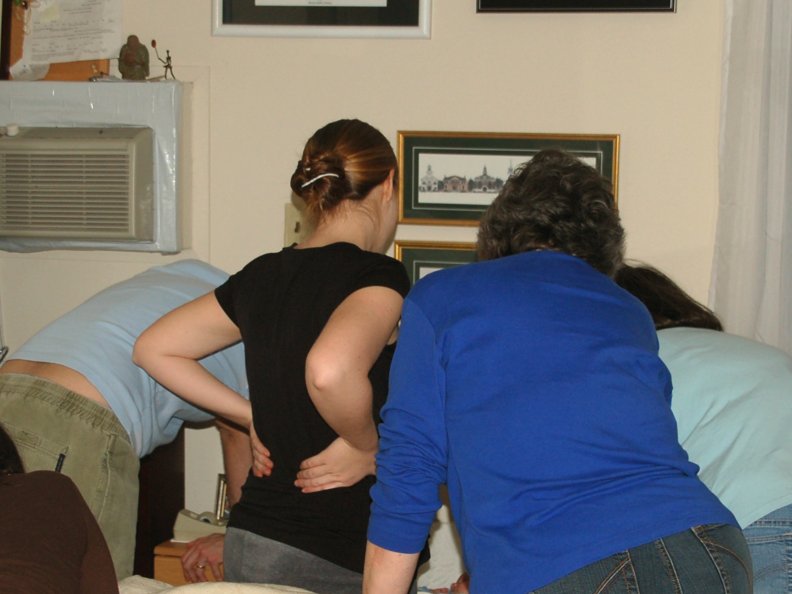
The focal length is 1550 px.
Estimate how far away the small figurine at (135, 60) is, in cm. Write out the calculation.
Edge pixels: (133, 34), (133, 80)
Physical span ≈ 10.7 cm
Span in pixels = 80 - 34 = 46 px
Distance from the camera = focal length * physical span / span in pixels = 1550 * 10.7 / 46 = 360.5 cm
